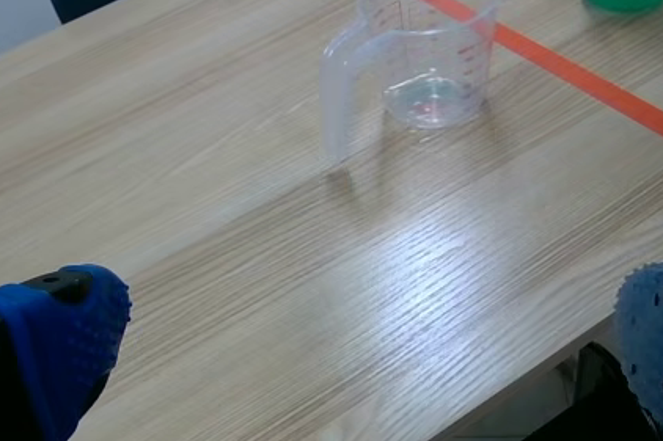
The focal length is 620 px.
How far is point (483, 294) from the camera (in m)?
0.347
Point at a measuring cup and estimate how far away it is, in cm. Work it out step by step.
Location: (429, 58)
Edge pixels: (320, 82), (494, 23)
Span in the image = √((494 − 320)² + (82 − 23)²) = 184 px
True span ≈ 11.4 cm
Distance from the camera = focal length × true span ÷ span in the image = 620 × 11.4 ÷ 184 = 38.4 cm
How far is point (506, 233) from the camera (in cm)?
37.0
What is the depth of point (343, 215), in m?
0.404
